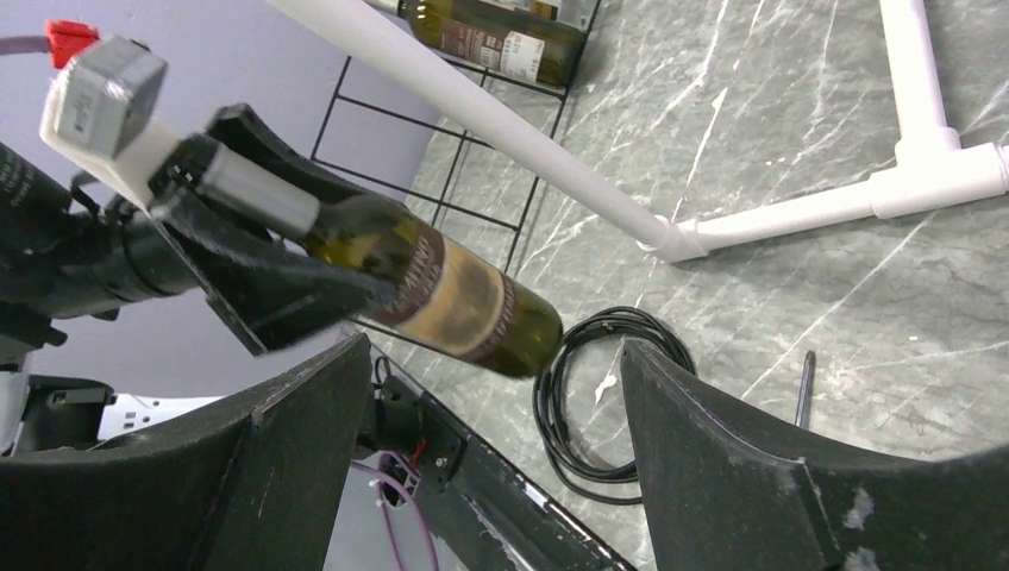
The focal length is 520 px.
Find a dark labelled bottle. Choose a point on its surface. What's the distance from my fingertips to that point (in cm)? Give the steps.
Where the fingertips would meet: pixel (493, 348), depth ≈ 14.9 cm
Dark labelled bottle: pixel (464, 308), depth ≈ 33.8 cm
Forward = object depth − fingertip depth = 33.8 − 14.9 = 18.9 cm
Right of the fingertips ≈ -2.6 cm
Down from the fingertips ≈ -0.2 cm
Straight-line distance = √(forward² + right² + down²) = √(18.9² + (-2.6)² + (-0.2)²) = 19.1 cm
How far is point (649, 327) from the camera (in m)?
0.473
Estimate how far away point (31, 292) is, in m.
0.282
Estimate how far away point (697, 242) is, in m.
0.439
